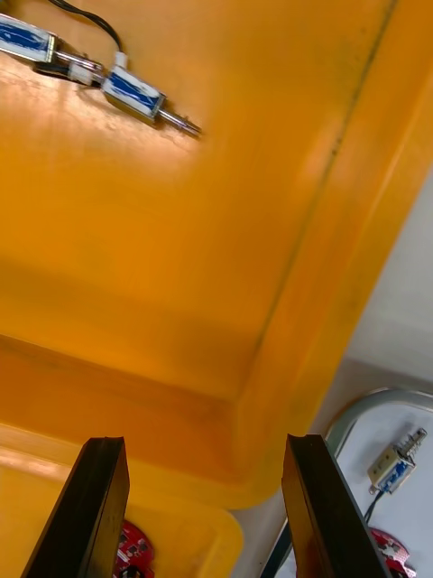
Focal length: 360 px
For this image, determine the depth of pixel [300, 58].
=> Looks like 18.3 centimetres.
ok so pixel [345, 405] and pixel [46, 419], which one is further away from the camera in this shot
=> Pixel [345, 405] sits farther back.
Which is closest to the camera between pixel [147, 368] and pixel [86, 178]?
=> Pixel [86, 178] is in front.
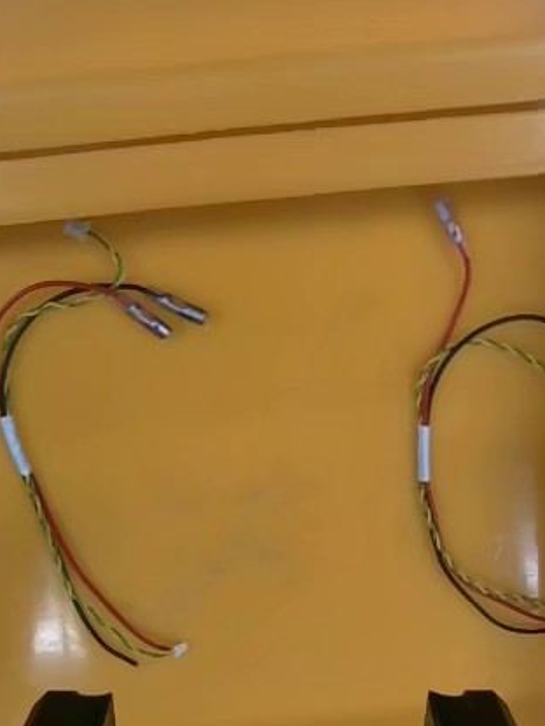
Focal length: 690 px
For this image, determine the depth of pixel [280, 520].
=> Looks like 26.9 centimetres.
ok so pixel [65, 295] and pixel [427, 60], which one is further away from the camera in this shot
=> Pixel [65, 295] sits farther back.
Which is closest to the camera between pixel [74, 231] and pixel [421, 98]?
=> Pixel [421, 98] is in front.
